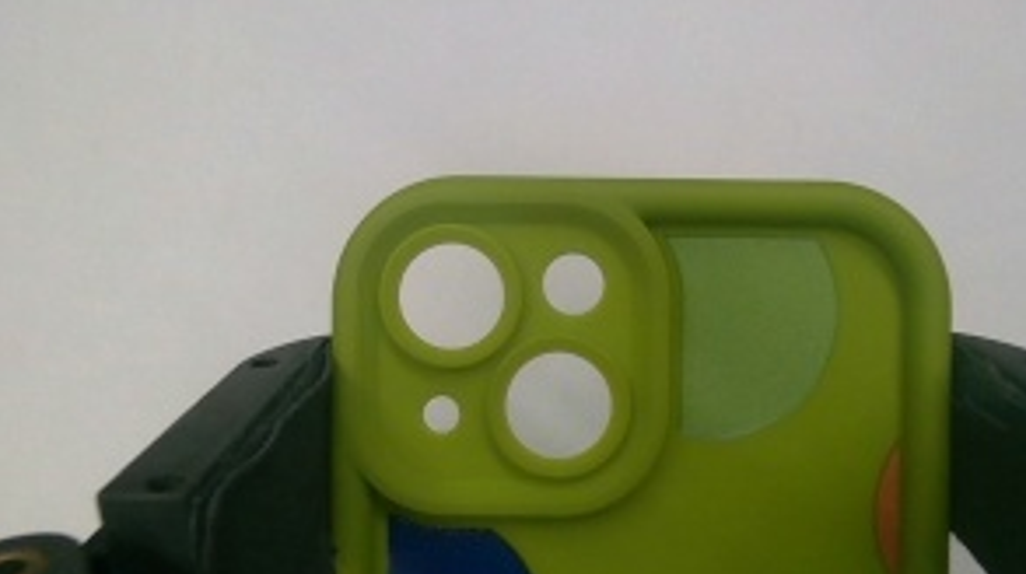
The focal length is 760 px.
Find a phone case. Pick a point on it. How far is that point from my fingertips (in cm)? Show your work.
Where the fingertips would meet: at (626, 373), depth ≈ 11.2 cm
Phone case: at (642, 355), depth ≈ 9.0 cm
Forward = object depth - fingertip depth = 9.0 - 11.2 = -2.2 cm
Right of the fingertips ≈ 0.0 cm
Down from the fingertips ≈ -0.3 cm
Straight-line distance = √(forward² + right² + down²) = √((-2.2)² + 0.0² + (-0.3)²) = 2.2 cm
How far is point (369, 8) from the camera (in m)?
0.242
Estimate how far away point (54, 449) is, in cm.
17.3
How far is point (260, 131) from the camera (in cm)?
21.8
